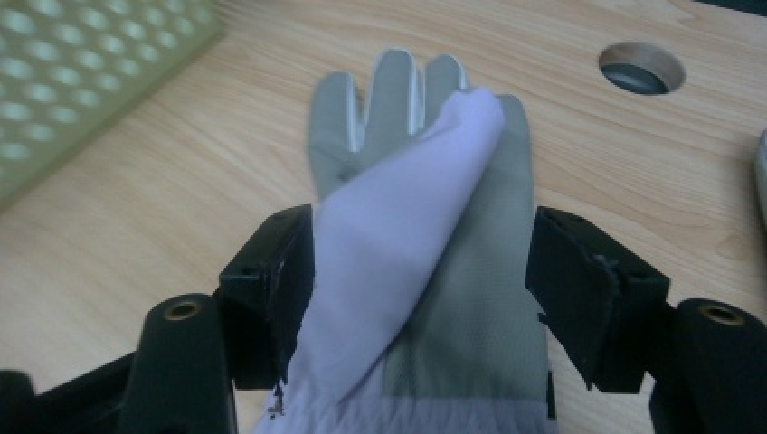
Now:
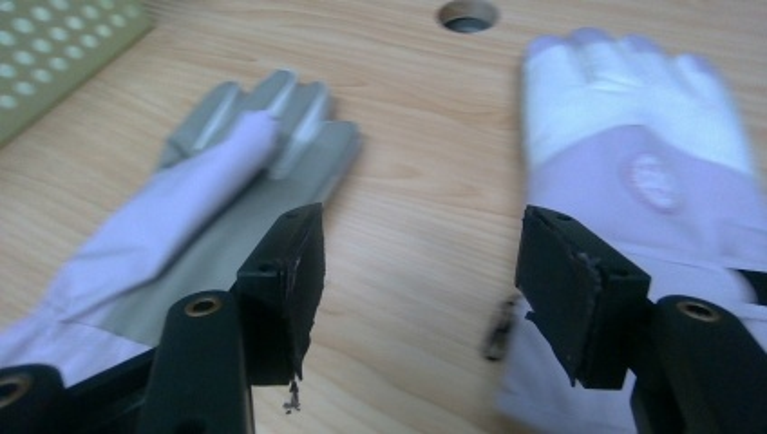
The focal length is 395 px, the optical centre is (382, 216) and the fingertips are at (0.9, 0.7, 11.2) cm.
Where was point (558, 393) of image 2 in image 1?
out of view
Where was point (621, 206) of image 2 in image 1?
out of view
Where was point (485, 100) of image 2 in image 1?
[691, 204]
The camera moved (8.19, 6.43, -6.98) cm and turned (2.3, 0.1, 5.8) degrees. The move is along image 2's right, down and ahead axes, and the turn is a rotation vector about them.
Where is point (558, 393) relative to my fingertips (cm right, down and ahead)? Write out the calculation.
In image 1: out of view, so can't triangulate
Estimated depth: about 14.3 cm
Right of the camera = (x - centre x) * depth / focal length = (558 - 382) * 14.3 / 395 = 6.4 cm
Down from the camera = (y - centre y) * depth / focal length = (393 - 216) * 14.3 / 395 = 6.4 cm
Offset = (right, down, depth) - fingertips = (6.4, 6.4, 14.3) - (0.9, 0.7, 11.2) = (5.5, 5.7, 3.1) cm
Between the fingers? no
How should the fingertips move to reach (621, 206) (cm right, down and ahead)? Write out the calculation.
In image 1: out of view, so can't triangulate
Estimated depth: about 17.1 cm
Right of the camera = (x - centre x) * depth / focal length = (621 - 382) * 17.1 / 395 = 10.3 cm
Down from the camera = (y - centre y) * depth / focal length = (206 - 216) * 17.1 / 395 = -0.4 cm
Offset = (right, down, depth) - fingertips = (10.3, -0.4, 17.1) - (0.9, 0.7, 11.2) = (9.4, -1.1, 5.9) cm
Between the fingers? no
